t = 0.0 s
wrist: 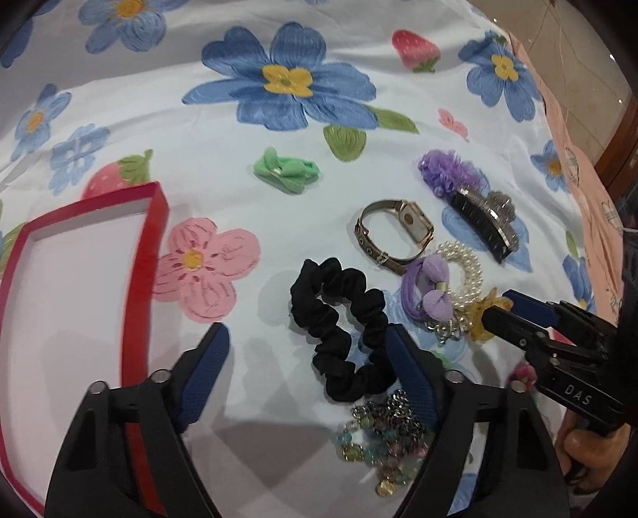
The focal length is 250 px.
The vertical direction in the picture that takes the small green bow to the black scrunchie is down.
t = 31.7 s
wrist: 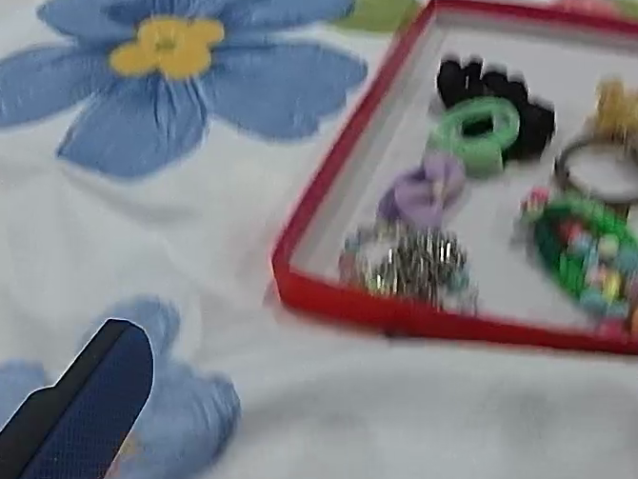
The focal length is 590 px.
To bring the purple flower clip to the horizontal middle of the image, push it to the left.
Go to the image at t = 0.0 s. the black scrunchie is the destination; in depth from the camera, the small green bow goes closer
